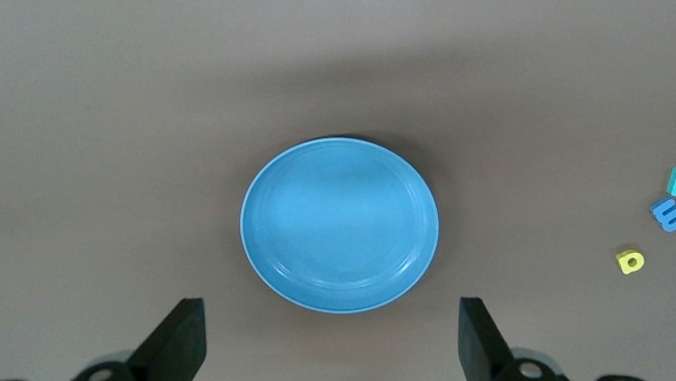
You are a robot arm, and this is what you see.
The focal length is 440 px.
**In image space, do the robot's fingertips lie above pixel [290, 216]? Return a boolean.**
false

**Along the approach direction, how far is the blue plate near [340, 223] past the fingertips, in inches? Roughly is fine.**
approximately 11 in

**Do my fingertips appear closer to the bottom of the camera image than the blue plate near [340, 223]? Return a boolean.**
true

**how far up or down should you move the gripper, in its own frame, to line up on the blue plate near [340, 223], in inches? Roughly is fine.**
down: 2 in

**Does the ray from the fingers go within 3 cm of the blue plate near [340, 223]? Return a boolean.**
false

